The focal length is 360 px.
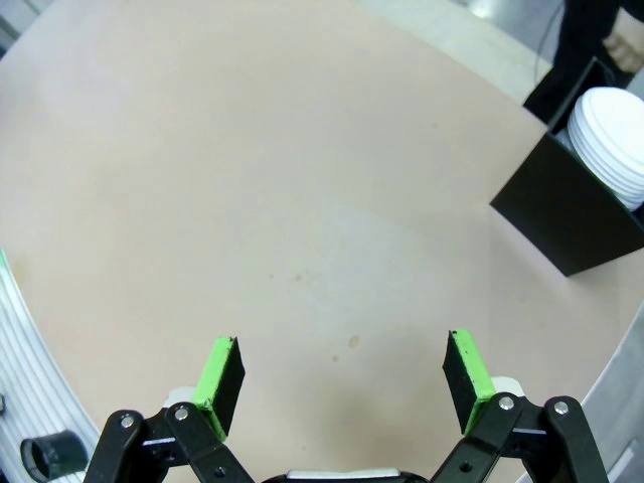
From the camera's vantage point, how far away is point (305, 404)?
0.32m

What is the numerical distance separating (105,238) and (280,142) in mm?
235

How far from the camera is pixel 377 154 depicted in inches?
14.11

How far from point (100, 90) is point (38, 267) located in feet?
0.89

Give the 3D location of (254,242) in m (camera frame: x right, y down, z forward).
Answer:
(-0.067, -0.007, 0.355)

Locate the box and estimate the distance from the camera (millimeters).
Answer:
(569,215), 240 millimeters

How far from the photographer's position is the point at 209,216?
0.37 metres

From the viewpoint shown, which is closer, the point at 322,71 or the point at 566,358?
the point at 566,358

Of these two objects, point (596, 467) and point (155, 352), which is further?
point (155, 352)

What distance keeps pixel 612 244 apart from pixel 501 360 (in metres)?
0.15

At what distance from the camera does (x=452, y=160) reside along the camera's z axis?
1.139 feet

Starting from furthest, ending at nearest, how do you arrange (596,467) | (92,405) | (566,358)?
(92,405) → (566,358) → (596,467)

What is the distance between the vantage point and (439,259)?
1.077ft

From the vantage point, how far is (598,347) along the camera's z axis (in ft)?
0.94

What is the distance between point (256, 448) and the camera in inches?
12.26

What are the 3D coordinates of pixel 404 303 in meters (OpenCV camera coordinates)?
(0.074, 0.049, 0.324)

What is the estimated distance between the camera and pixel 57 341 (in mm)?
363

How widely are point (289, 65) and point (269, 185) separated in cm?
15.8
